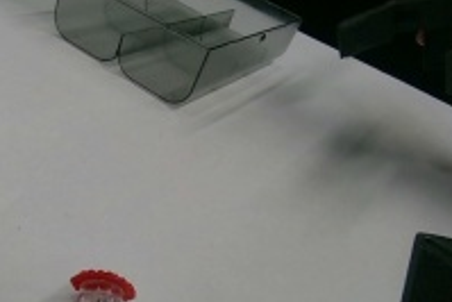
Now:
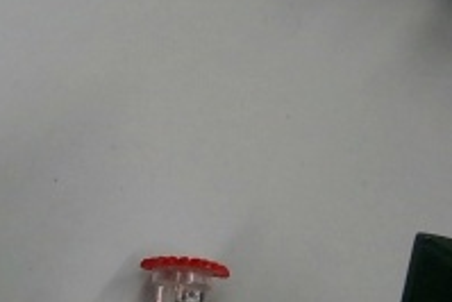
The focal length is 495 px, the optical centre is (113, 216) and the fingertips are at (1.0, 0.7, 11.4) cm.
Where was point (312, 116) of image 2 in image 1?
[219, 213]
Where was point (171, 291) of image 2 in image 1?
[90, 297]
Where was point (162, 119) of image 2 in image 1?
[106, 201]
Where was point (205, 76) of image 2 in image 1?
[143, 179]
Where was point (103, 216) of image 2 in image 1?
[49, 255]
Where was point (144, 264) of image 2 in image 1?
[73, 281]
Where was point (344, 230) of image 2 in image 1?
[237, 288]
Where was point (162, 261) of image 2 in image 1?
[86, 275]
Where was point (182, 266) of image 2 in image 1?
[101, 280]
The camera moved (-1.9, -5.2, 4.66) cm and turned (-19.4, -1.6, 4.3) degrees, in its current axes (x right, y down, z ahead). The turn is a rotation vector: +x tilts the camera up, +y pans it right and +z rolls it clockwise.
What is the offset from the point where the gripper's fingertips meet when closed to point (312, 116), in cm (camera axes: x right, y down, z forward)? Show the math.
Same point in image 1: (219, 213)
Lens distortion: small
Corrected for the turn = (219, 213) rotated by (19.4, 1.6, -4.3) degrees = (234, 28)
Parallax in y = 28 - 116 = -88 px
Pixels from centre = 28 - 216 = -188 px
Depth = (focal length * move down - pixels from centre * move ahead) / parallax = (495 * (-5.2) - (-188) * 4.66) / (-88) = (-2574 - (-876.08)) / (-88) = -1697.92 / (-88) = 19.3 cm
Right of the camera = (x - centre x) * depth / focal length = (312 - 113) * 19.3 / 495 = 7.8 cm
Down from the camera = (y - centre y) * depth / focal length = (116 - 216) * 19.3 / 495 = -3.9 cm
Offset = (right, down, depth) - fingertips = (7.8, -3.9, 19.3) - (1.0, 0.7, 11.4) = (6.8, -4.6, 7.9) cm
Is that point where the fingertips would close? no
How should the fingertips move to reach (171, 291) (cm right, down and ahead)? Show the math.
Same point in image 1: (90, 297)
Lens distortion: small
Corrected for the turn = (90, 297) rotated by (19.4, 1.6, -4.3) degrees = (104, 129)
Parallax in y = 129 - 291 = -162 px
Pixels from centre = 129 - 216 = -87 px
Depth = (focal length * move down - pixels from centre * move ahead) / parallax = (495 * (-5.2) - (-87) * 4.66) / (-162) = (-2574 - (-405.42)) / (-162) = -2168.58 / (-162) = 13.4 cm
Right of the camera = (x - centre x) * depth / focal length = (171 - 113) * 13.4 / 495 = 1.6 cm
Down from the camera = (y - centre y) * depth / focal length = (291 - 216) * 13.4 / 495 = 2.0 cm
Offset = (right, down, depth) - fingertips = (1.6, 2.0, 13.4) - (1.0, 0.7, 11.4) = (0.6, 1.3, 2.0) cm
Is that point where the fingertips would close? no
